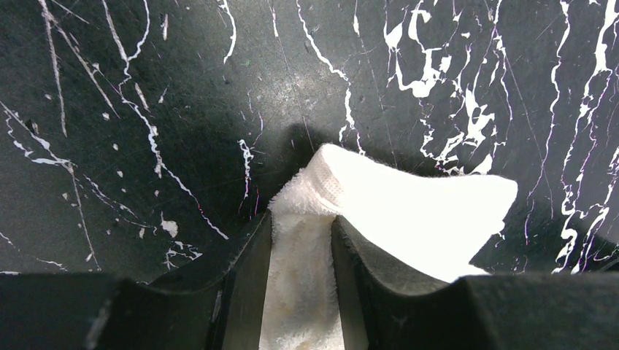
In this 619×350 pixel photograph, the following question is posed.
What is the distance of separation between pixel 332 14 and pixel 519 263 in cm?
28.3

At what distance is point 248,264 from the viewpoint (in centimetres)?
9.7

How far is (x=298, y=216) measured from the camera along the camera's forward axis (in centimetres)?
14.3

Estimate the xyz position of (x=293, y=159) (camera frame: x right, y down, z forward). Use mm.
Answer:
(-5, -8, 141)

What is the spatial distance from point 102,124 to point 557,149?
27.4cm

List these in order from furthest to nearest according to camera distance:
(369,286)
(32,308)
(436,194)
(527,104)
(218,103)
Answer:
1. (527,104)
2. (436,194)
3. (218,103)
4. (369,286)
5. (32,308)

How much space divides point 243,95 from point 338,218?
0.06 metres

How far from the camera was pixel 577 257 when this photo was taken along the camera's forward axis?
1.079 feet

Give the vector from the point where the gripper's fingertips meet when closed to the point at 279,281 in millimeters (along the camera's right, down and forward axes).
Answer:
(-10, 31, 3)

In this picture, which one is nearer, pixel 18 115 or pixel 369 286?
pixel 369 286

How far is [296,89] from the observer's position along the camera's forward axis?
0.418 feet

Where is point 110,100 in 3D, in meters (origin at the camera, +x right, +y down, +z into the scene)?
(-0.064, -0.026, 0.104)

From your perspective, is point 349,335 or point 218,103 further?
point 218,103

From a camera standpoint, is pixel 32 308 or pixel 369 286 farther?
pixel 369 286

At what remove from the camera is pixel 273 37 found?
11.5 centimetres

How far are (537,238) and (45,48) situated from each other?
34.6 centimetres

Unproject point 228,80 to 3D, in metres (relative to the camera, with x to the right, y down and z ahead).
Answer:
(-0.028, -0.036, 0.116)

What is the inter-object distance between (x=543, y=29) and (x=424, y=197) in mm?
110

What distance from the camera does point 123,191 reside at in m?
0.12

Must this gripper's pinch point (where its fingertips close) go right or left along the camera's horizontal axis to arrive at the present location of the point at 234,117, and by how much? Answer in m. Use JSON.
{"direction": "left", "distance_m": 0.025}

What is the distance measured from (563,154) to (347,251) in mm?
222

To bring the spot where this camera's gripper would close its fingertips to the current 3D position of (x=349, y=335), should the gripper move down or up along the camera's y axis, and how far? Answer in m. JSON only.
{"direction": "down", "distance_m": 0.026}

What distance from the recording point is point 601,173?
264mm

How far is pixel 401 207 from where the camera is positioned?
0.496ft

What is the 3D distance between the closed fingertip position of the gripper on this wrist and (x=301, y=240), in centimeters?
1.2

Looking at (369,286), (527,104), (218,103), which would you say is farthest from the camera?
(527,104)

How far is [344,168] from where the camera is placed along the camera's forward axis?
0.13 metres
